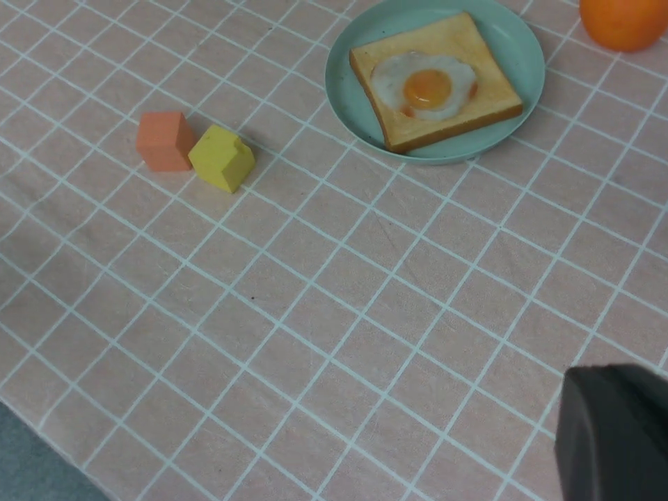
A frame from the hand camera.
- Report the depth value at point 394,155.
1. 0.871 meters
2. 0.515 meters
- 2
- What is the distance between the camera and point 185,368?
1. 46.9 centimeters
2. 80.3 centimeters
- 1
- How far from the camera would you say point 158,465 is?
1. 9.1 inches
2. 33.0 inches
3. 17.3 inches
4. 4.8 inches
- 3
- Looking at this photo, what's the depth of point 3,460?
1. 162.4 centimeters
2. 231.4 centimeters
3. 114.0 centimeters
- 3
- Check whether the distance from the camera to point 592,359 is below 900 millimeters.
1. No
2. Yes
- 2
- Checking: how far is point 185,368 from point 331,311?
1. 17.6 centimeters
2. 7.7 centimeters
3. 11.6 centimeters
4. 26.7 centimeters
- 3
